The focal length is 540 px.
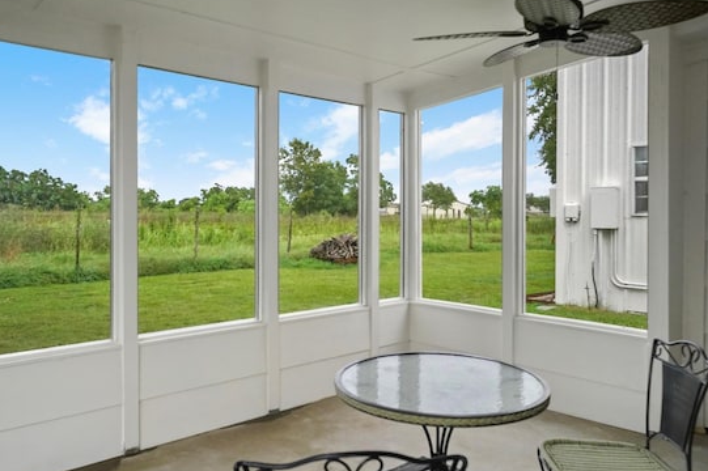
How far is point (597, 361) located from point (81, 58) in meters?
3.95

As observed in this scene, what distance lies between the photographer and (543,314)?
14.0 ft

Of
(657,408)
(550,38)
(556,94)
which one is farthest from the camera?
(556,94)

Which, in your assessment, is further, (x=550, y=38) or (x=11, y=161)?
(x=11, y=161)

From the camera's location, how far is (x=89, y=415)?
10.4 ft

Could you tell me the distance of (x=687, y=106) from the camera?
363 centimetres

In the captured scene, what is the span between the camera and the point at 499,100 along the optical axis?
14.9 feet

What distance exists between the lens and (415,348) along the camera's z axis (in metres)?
5.16

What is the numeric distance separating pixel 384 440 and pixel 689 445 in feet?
6.07

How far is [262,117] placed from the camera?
406 centimetres

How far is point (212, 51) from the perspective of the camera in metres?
3.78

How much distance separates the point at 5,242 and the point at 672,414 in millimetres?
3563

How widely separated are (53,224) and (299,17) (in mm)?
1967

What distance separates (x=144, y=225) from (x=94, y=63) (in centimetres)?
106

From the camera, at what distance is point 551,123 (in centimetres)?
430

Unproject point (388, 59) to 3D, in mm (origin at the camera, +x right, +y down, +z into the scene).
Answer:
(257, -1343, 4132)

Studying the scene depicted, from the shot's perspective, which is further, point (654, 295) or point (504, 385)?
point (654, 295)

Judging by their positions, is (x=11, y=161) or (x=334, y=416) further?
(x=334, y=416)

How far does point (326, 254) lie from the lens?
15.3 feet

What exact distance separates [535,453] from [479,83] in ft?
9.48

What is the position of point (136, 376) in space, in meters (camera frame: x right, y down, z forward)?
(-1.38, 0.89, 3.36)

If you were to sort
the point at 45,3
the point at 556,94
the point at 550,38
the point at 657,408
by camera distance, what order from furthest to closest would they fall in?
the point at 556,94
the point at 657,408
the point at 45,3
the point at 550,38

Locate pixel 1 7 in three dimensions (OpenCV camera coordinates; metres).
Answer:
(-1.95, -1.27, 2.93)
